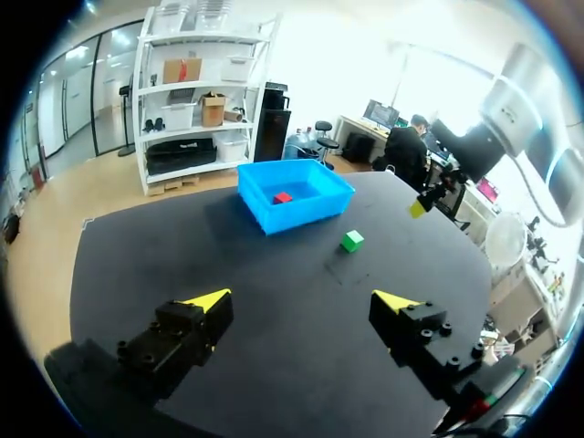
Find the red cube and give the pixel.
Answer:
(281,197)

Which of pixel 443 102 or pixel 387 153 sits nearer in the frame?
pixel 387 153

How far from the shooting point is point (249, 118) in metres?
1.69

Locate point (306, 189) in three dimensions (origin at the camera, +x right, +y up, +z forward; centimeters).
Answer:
(1.5, 9.2, 51.5)

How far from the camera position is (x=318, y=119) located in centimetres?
238.4

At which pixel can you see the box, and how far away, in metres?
[301,218], 0.390 metres

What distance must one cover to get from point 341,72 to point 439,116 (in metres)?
1.77

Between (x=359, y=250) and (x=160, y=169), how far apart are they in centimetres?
177.9

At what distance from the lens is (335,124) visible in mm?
2574

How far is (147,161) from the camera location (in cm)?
124.4

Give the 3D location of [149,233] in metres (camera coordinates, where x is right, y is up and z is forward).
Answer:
(-0.294, -0.019, 0.288)

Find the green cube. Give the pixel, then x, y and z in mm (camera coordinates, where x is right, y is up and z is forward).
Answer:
(353,241), at (103, -35, 363)

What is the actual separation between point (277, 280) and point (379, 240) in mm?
264

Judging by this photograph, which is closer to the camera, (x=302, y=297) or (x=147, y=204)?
(x=302, y=297)

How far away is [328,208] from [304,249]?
119 millimetres

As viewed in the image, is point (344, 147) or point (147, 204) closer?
point (147, 204)

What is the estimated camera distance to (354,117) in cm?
265.6

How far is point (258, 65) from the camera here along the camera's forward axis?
1405mm

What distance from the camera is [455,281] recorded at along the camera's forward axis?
372 mm

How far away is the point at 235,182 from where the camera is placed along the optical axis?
5.824 ft
